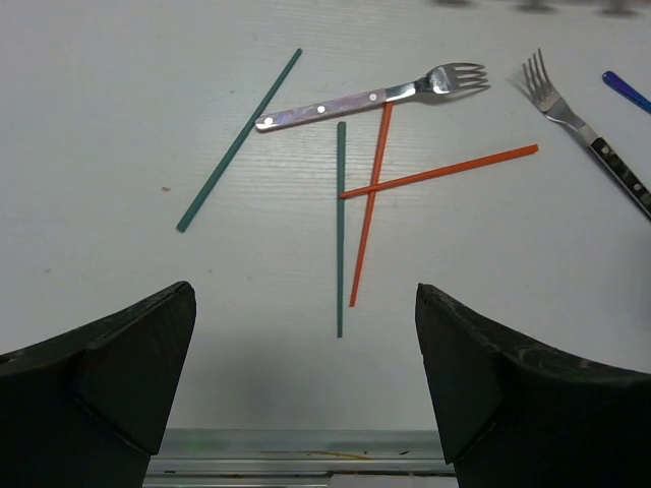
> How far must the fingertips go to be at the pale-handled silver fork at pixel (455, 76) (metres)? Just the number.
0.283
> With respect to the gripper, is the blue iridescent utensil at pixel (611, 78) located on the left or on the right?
right
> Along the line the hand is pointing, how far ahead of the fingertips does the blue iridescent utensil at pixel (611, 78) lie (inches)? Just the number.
10.8
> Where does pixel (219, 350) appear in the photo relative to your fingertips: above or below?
below
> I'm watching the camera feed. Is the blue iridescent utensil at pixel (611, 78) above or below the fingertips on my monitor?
above
